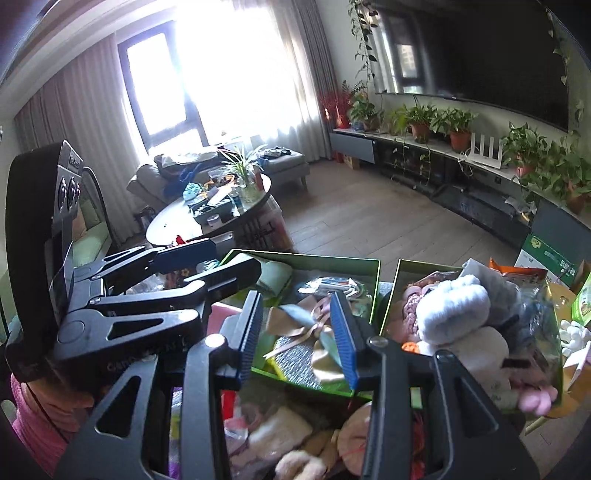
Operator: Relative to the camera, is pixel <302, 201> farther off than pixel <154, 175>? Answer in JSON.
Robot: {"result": true}
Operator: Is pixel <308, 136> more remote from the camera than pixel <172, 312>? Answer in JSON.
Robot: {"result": true}
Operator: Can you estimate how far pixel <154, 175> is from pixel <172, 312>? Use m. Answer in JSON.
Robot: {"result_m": 1.72}
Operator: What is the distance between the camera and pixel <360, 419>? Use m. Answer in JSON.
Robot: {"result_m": 0.17}
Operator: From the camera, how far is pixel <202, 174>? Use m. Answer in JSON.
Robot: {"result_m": 1.46}
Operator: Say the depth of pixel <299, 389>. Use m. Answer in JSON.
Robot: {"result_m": 0.21}
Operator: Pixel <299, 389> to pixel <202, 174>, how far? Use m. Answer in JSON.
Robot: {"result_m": 1.55}
